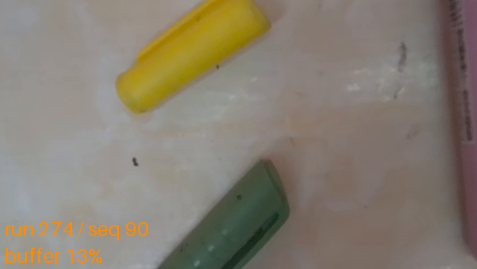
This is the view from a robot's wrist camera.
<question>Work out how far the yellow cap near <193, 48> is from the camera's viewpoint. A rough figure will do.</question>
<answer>4 in</answer>
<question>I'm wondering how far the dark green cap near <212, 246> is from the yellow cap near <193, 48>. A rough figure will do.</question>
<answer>2 in</answer>
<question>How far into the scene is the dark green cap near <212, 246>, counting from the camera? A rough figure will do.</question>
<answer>4 in</answer>
